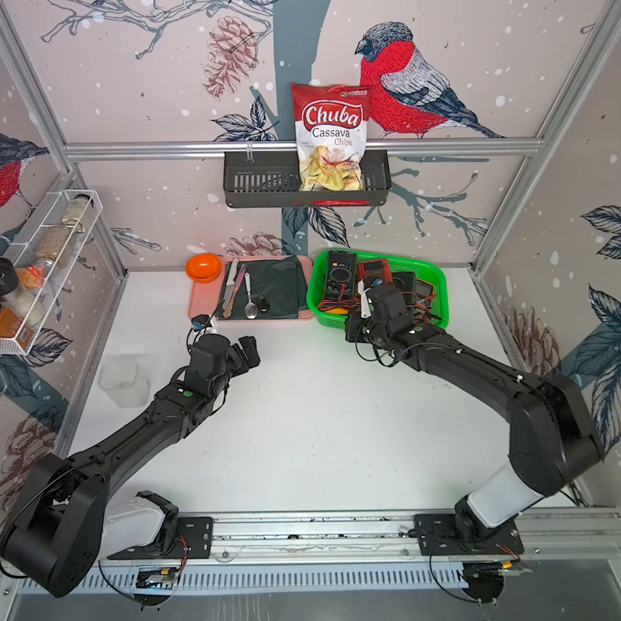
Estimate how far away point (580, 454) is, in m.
0.464
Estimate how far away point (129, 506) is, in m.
0.594
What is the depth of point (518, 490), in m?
0.535
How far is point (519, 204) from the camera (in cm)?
104.7
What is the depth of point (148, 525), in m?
0.610
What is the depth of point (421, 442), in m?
0.877
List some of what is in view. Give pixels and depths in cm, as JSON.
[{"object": "white-handled spoon", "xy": [250, 309], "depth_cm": 112.2}, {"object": "clear plastic cup", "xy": [122, 378], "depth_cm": 90.5}, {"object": "gold-handled knife", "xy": [227, 312], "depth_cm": 110.6}, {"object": "orange bowl", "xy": [201, 268], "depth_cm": 117.9}, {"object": "chuba cassava chips bag", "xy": [329, 122], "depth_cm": 82.9}, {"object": "dark green cloth", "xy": [280, 281], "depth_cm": 118.3}]
